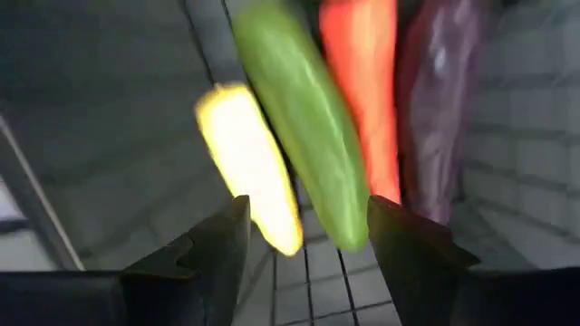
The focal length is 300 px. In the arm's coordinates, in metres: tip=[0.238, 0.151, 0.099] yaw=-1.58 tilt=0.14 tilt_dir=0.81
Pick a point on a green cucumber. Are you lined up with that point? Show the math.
Green cucumber: pixel (304, 144)
Where the gripper would land: (318, 164)
Error right in the image: about -0.008 m
Error up in the image: about 0.012 m
Image right, in the arm's axes = (cos(yaw), sin(yaw)) = (cos(-1.58), sin(-1.58)) = (-0.009, -1.000)
Image up, in the arm's axes = (-sin(yaw), cos(yaw)) = (1.000, -0.009)
Move = error right * image right + error up * image up = -0.008 * (-0.009, -1.000) + 0.012 * (1.000, -0.009) = (0.012, 0.008) m
Target = tip + move = (0.238, 0.151) + (0.012, 0.008) = (0.250, 0.159) m
Distance to move = sqrt(0.012^2 + 0.008^2) = 0.014 m
Lined up (within 0.02 m)? 0.014 < 0.02, so yes
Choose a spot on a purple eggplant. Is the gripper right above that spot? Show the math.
Purple eggplant: pixel (445, 100)
Where the gripper would land: (318, 164)
Error right in the image: about 0.070 m
Error up in the image: about 0.037 m
Image right, in the arm's axes = (cos(yaw), sin(yaw)) = (cos(-1.58), sin(-1.58)) = (-0.009, -1.000)
Image up, in the arm's axes = (-sin(yaw), cos(yaw)) = (1.000, -0.009)
Move = error right * image right + error up * image up = 0.070 * (-0.009, -1.000) + 0.037 * (1.000, -0.009) = (0.036, -0.070) m
Target = tip + move = (0.238, 0.151) + (0.036, -0.070) = (0.274, 0.081) m
Distance to move = sqrt(0.036^2 + (-0.070)^2) = 0.079 m
Lined up (within 0.02 m)? 0.079 >= 0.02, so no
